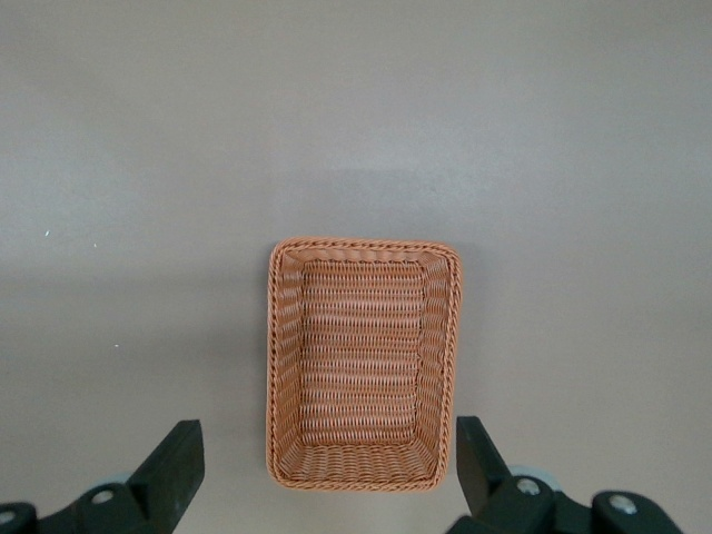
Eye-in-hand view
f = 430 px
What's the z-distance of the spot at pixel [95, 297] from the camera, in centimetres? 59.9 centimetres.
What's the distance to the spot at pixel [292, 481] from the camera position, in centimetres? 57.7 centimetres.
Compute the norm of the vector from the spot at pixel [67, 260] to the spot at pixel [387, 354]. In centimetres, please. 46.6 centimetres.
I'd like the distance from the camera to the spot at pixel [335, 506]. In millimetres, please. 638 millimetres.
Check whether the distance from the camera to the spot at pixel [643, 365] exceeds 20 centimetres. Yes.
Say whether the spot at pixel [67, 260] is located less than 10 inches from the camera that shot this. No.
